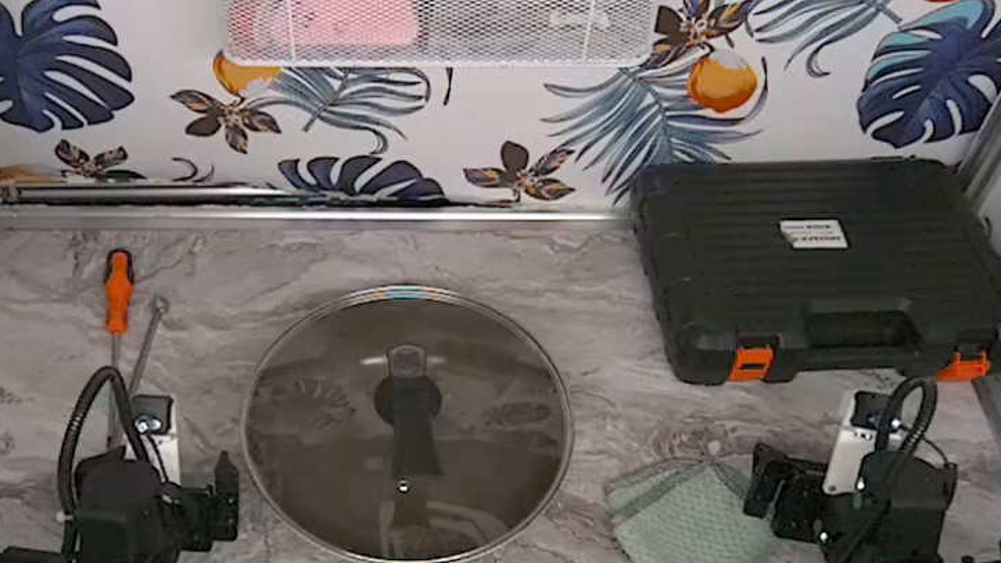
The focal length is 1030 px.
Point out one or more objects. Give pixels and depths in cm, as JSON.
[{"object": "black tool case", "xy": [853, 258], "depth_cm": 111.0}]
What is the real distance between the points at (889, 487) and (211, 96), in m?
0.79
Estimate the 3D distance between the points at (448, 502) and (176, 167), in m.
0.59
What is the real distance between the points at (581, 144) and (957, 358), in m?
0.46
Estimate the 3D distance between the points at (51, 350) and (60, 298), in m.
0.07
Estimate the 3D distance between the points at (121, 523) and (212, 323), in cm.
43.4
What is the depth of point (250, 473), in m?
0.91
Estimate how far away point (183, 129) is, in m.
1.20
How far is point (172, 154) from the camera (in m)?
1.25
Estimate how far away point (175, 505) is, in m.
0.87
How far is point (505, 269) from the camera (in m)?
1.20
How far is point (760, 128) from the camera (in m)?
1.18
